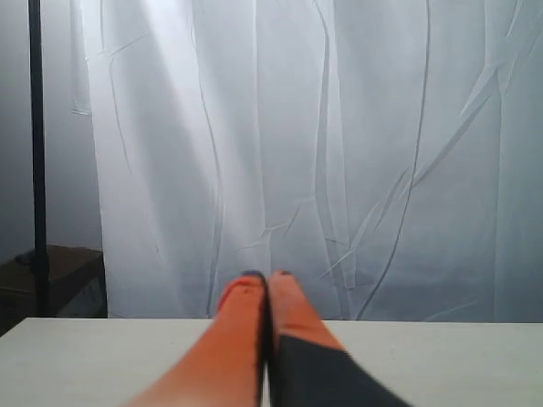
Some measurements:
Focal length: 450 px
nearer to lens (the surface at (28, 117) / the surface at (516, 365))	surface at (516, 365)
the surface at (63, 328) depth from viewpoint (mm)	670
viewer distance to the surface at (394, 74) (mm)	738
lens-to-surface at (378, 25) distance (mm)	722
